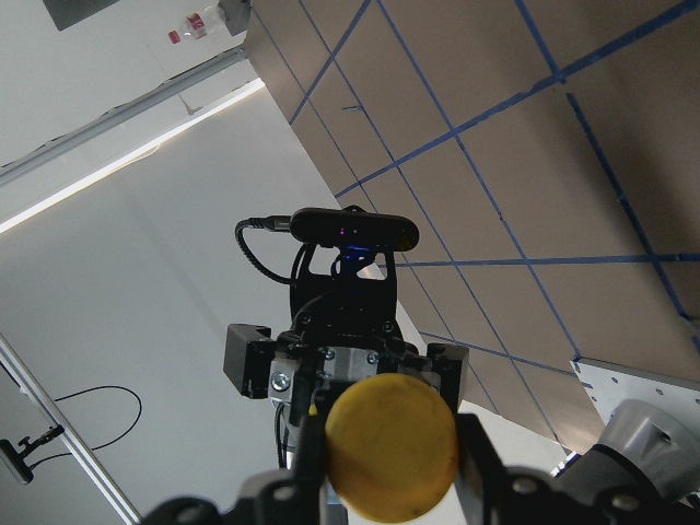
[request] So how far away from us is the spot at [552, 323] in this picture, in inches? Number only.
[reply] 33.9
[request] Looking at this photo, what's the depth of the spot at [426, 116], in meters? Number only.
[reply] 0.822
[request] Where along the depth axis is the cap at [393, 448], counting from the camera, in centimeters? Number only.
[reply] 13.5
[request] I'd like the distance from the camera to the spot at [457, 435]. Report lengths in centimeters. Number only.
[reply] 14.9
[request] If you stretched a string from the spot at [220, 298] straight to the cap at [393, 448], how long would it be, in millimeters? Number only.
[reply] 2420
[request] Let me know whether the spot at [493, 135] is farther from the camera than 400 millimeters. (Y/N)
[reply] Y.
